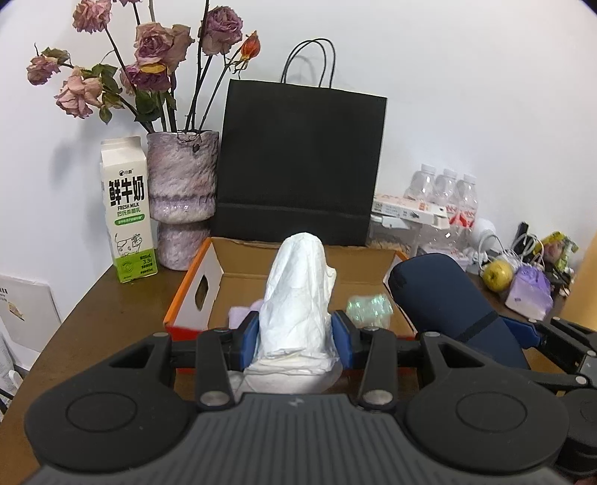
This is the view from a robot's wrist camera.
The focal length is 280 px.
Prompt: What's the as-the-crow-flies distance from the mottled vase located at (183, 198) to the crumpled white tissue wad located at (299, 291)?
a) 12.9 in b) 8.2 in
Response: a

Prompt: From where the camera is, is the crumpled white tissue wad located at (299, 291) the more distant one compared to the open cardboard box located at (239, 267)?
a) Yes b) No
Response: b

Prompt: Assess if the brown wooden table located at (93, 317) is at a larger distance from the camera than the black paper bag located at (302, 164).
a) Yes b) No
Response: b

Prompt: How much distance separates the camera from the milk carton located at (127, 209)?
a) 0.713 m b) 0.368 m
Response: b

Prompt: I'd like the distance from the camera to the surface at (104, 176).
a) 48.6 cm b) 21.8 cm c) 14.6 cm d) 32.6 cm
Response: d

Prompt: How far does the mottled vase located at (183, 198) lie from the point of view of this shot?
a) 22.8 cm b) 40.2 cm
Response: b

